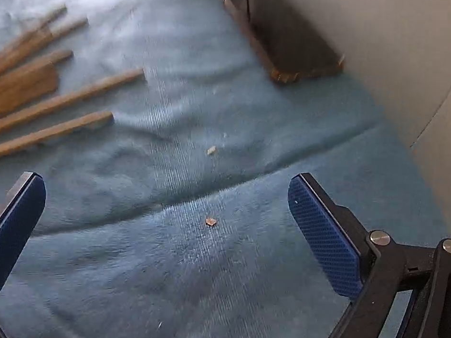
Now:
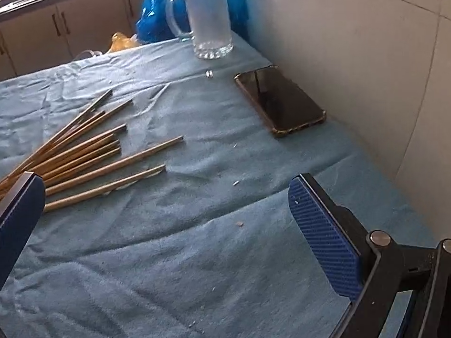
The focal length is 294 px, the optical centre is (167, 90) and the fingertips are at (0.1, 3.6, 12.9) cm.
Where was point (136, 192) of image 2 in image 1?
[66, 150]
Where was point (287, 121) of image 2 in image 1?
[291, 64]
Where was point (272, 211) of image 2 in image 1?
[262, 208]
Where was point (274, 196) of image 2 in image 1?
[266, 179]
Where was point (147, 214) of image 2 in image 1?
[77, 187]
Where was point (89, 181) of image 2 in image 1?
[11, 130]
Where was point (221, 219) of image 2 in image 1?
[184, 209]
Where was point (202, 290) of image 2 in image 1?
[142, 325]
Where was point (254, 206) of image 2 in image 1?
[235, 193]
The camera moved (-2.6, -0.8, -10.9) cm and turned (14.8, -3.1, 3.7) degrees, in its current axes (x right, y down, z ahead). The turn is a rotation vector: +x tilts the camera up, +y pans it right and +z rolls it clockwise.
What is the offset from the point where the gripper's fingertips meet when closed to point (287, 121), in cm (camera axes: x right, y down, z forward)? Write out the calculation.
Match in image 1: (291, 64)
Lens distortion: too large to triangulate
Estimated depth ~ 34.7 cm
Right of the camera ~ 15.2 cm
Down from the camera ~ 4.0 cm
Offset = (right, down, depth) - fingertips = (15.2, 4.0, 34.7) - (0.1, 3.6, 12.9) = (15.1, 0.4, 21.8) cm
Is that point where the fingertips would close? no
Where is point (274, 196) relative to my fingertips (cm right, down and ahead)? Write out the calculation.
Match in image 1: (266, 179)
Lens distortion: too large to triangulate
Estimated depth ~ 26.3 cm
Right of the camera ~ 10.6 cm
Down from the camera ~ 10.5 cm
Offset = (right, down, depth) - fingertips = (10.6, 10.5, 26.3) - (0.1, 3.6, 12.9) = (10.5, 6.9, 13.4) cm
Is that point where the fingertips would close? no
